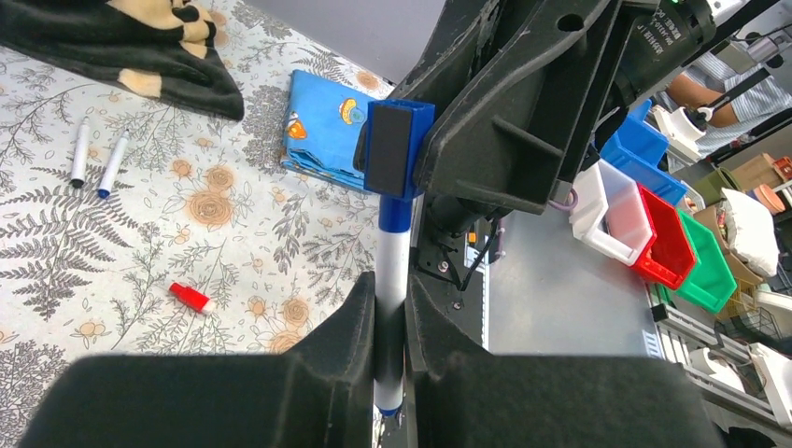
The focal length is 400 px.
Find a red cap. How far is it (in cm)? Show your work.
Pixel: (190, 297)
Endpoints: (171, 285), (212, 310)
Size in the image = √((212 − 171)² + (310 − 285)²) = 48 px
Real size ≈ 4.2 cm
Distance from the camera = focal length × real size / size in the image = 400 × 4.2 / 48 = 35.0 cm
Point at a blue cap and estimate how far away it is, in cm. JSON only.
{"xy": [400, 149], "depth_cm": 9.5}
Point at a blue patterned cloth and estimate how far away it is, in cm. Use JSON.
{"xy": [327, 131], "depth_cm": 53.2}
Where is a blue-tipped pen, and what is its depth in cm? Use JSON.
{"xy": [112, 163], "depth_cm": 38.6}
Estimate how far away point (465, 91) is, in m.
0.111
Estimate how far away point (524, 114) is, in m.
0.146
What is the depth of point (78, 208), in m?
0.359
